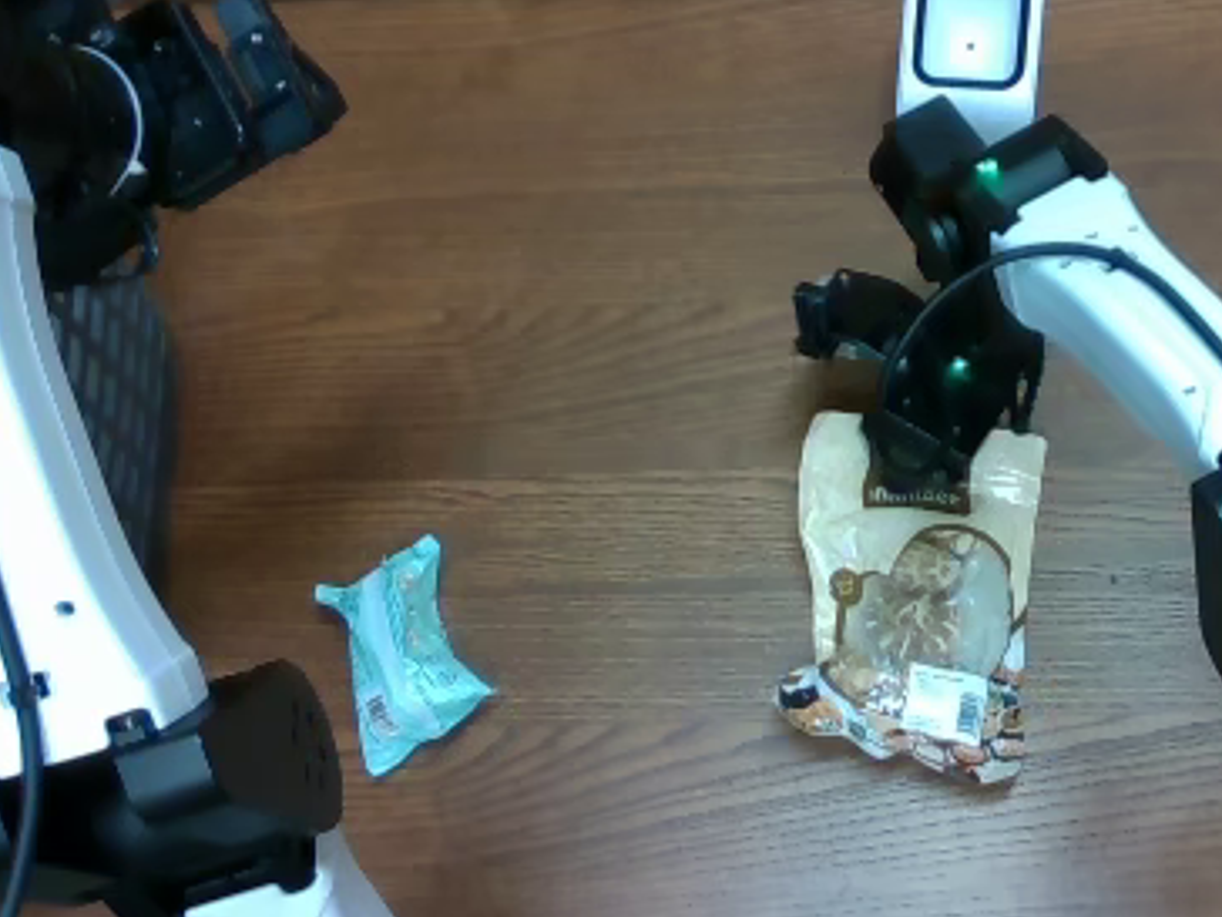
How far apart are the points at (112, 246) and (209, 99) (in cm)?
10.6
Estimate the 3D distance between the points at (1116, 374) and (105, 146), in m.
0.402
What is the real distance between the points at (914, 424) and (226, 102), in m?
0.391
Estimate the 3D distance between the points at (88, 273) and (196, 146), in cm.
8.6
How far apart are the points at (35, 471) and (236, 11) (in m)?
0.253
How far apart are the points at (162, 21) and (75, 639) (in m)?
0.269
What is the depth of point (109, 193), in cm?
57.1
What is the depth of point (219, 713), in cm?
45.9
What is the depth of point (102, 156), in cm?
54.9
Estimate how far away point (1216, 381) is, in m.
0.596
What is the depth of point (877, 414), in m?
0.844
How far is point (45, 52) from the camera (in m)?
0.524
